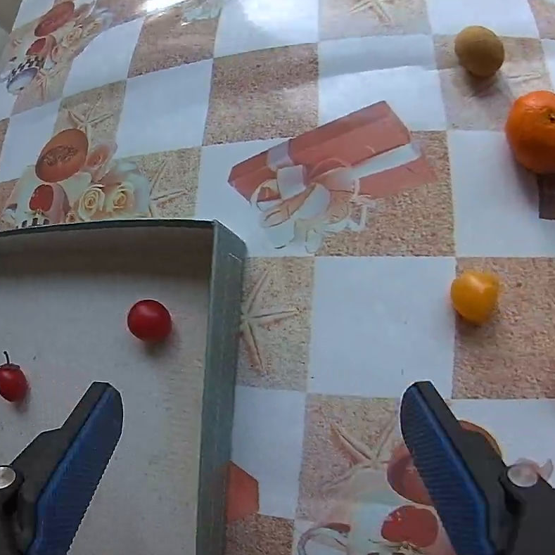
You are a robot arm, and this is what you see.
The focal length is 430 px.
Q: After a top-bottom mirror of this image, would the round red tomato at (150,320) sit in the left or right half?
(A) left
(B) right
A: A
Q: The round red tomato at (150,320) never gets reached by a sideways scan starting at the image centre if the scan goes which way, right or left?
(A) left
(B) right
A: B
